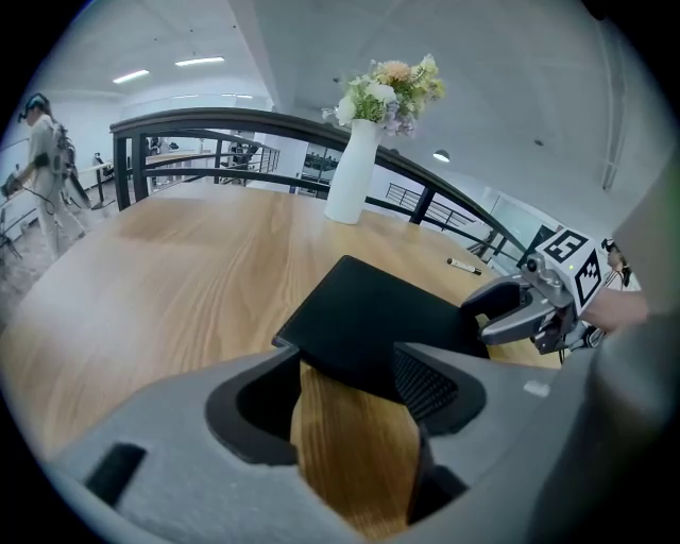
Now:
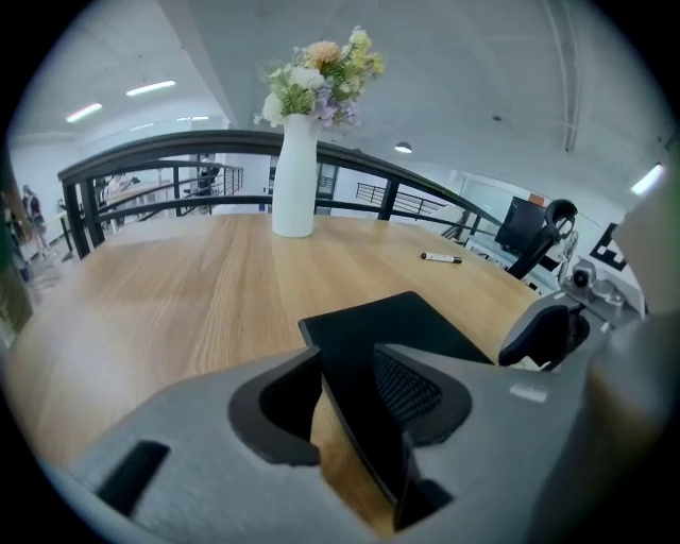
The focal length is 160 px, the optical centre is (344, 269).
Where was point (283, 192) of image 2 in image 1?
[342, 184]
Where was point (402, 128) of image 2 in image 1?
[443, 136]
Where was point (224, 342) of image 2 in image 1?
[301, 289]
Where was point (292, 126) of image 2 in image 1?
[360, 129]
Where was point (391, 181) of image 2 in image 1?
[428, 188]
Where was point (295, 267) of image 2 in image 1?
[348, 247]
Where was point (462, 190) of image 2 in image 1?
[493, 209]
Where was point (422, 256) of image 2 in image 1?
[448, 261]
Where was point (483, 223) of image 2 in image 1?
[508, 246]
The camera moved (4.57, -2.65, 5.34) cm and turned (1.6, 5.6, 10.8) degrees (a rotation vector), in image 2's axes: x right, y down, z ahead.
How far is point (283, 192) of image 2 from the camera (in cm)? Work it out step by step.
Same point in image 1: (342, 184)
Lens distortion: too large to triangulate
Depth ≈ 28.6 cm
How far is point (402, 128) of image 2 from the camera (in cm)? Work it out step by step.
Same point in image 1: (443, 136)
Lens distortion: too large to triangulate
Depth ≈ 332.0 cm
